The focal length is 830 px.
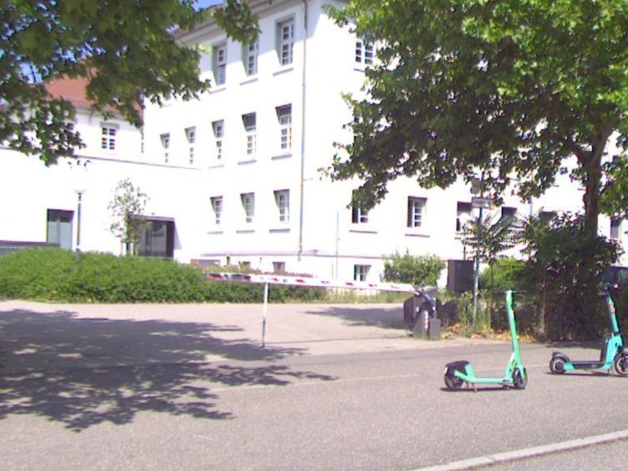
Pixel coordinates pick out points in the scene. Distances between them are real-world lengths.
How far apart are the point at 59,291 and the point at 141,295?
2280 millimetres

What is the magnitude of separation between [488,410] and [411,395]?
1041 millimetres

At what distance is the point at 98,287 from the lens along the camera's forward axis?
23229mm

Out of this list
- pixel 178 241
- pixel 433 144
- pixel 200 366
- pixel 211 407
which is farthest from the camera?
pixel 178 241

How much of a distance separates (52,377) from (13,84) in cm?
576

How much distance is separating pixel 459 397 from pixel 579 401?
132 cm

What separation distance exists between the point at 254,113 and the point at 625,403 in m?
27.6

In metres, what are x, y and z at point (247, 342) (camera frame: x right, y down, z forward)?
(-1.04, 1.62, 13.10)

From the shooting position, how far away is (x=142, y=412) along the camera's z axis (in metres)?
7.36

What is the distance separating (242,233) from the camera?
35.0 metres

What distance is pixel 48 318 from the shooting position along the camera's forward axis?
16.9 meters

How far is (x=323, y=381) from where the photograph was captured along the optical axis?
370 inches

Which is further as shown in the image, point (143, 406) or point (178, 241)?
point (178, 241)

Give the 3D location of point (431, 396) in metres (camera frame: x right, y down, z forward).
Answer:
(1.24, 1.64, 8.62)

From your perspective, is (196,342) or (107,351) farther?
(196,342)

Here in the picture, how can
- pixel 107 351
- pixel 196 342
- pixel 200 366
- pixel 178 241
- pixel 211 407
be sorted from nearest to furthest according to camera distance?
pixel 211 407, pixel 200 366, pixel 107 351, pixel 196 342, pixel 178 241

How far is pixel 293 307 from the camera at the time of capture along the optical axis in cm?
2356

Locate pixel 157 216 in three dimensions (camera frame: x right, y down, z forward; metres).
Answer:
(-6.73, -0.79, 36.60)

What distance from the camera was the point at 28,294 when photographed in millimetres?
23956

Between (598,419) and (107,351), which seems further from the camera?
(107,351)

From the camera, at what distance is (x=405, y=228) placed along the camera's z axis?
1328 inches

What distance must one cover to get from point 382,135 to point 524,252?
434 centimetres

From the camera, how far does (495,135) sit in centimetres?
1713
